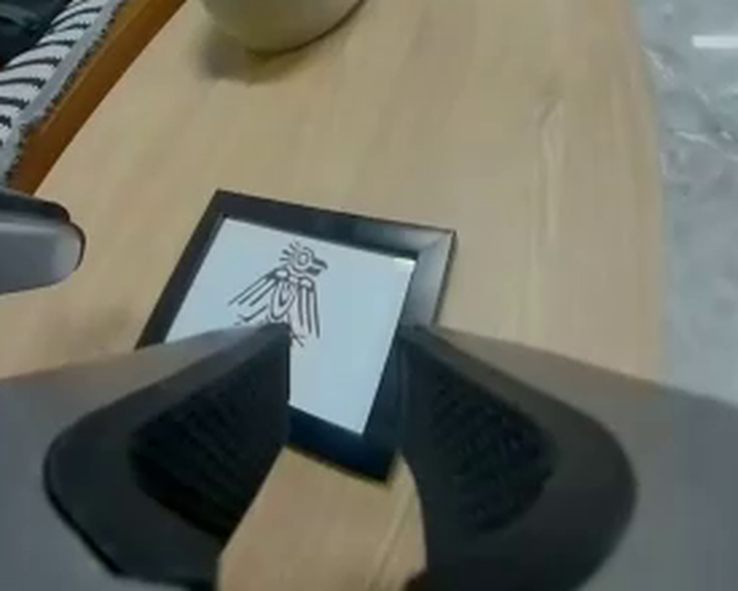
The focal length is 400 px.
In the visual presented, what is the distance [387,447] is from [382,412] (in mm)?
14

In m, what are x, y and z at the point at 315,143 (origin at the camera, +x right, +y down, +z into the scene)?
(-0.034, -0.095, 0.245)

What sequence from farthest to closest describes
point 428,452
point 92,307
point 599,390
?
point 92,307 → point 428,452 → point 599,390

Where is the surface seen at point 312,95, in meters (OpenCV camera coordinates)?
(-0.040, -0.139, 0.259)

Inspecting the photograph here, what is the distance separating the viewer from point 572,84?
20.4cm

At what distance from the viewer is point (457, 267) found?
0.20 metres

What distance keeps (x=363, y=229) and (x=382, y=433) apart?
0.09m

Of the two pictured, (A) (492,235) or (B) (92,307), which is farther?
(B) (92,307)

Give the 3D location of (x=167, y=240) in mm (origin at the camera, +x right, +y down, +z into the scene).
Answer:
(-134, -30, 255)

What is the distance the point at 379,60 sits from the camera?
9.93 inches

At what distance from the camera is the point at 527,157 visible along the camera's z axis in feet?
0.66

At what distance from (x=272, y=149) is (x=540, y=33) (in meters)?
0.20

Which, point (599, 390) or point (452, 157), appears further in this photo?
point (452, 157)

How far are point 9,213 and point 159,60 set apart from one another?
321 millimetres

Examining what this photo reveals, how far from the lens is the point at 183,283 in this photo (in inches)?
8.92

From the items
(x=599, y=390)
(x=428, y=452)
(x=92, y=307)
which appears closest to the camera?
(x=599, y=390)

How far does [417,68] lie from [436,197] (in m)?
0.10

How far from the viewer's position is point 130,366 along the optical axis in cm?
8.6

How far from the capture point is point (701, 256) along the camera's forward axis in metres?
0.54

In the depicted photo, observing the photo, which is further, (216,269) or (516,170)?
(216,269)

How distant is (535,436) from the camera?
73 mm

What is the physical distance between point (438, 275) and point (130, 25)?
108.1 centimetres

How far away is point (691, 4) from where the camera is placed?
63.0cm
